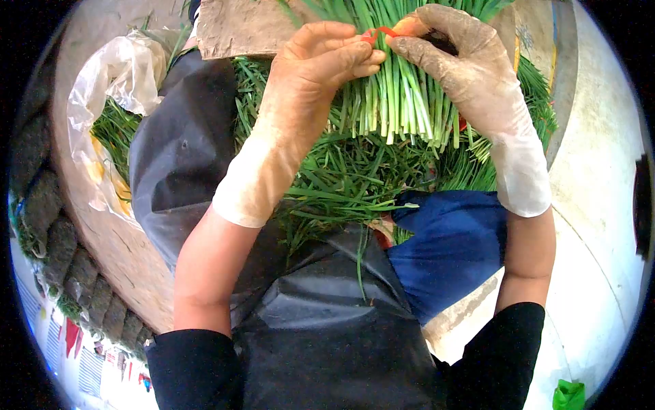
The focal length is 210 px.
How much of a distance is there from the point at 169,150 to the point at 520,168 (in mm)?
345

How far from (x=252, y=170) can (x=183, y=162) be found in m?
0.118

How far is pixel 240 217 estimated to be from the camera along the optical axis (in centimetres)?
17.8

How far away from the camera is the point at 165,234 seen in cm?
18.8

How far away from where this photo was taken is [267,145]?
0.498ft

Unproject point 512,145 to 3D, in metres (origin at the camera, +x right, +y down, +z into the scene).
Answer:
(0.125, -0.043, 0.097)

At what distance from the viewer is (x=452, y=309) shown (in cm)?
103.7

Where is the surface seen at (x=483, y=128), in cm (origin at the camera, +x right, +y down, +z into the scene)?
(10.3, -5.4, 10.5)

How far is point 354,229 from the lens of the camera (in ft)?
1.309

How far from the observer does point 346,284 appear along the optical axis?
11.74 inches

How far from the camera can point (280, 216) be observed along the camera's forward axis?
1.086 ft

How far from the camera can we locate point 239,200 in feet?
0.557

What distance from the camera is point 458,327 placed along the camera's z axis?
36.69 inches

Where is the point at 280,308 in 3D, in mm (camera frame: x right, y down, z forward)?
(-67, 136, 257)

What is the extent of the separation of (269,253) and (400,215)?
31.1 cm
